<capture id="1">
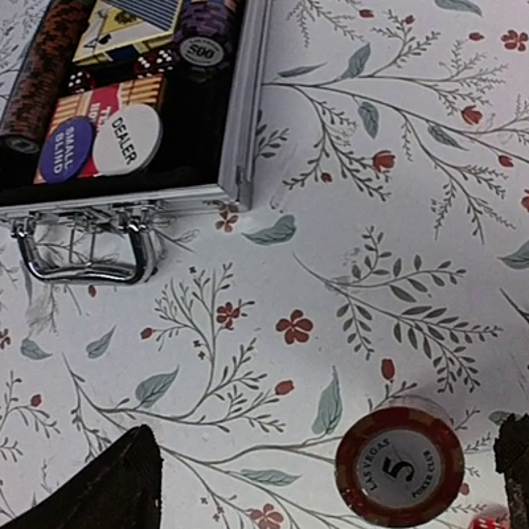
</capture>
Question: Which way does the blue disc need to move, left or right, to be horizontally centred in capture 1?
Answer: Right

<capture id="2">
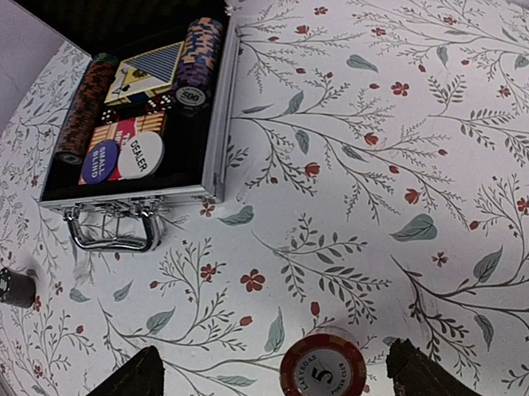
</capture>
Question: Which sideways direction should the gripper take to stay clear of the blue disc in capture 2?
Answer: Right

